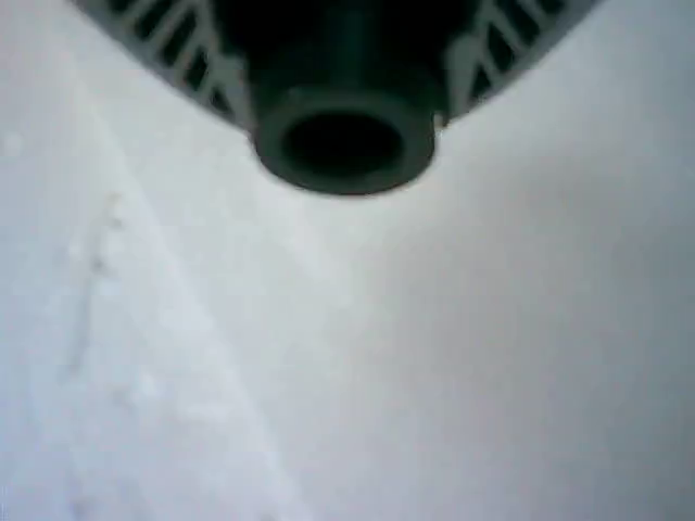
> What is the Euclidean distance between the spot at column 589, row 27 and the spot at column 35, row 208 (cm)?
~17.8 centimeters.
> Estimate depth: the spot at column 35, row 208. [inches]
~6.3 inches.
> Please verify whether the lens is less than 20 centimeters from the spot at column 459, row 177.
Yes.
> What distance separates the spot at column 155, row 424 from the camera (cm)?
~21.4 centimeters.
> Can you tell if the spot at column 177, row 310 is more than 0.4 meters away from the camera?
No.
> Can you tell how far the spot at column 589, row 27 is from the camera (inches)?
~5.4 inches.
